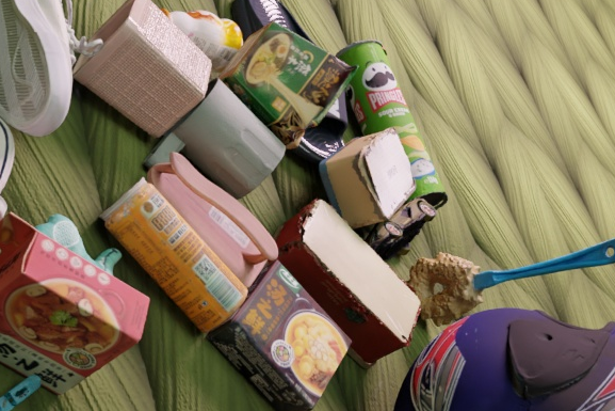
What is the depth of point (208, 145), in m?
0.967
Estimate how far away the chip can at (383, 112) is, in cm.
126.4
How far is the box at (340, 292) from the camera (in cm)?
102.8
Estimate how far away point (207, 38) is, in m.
1.067
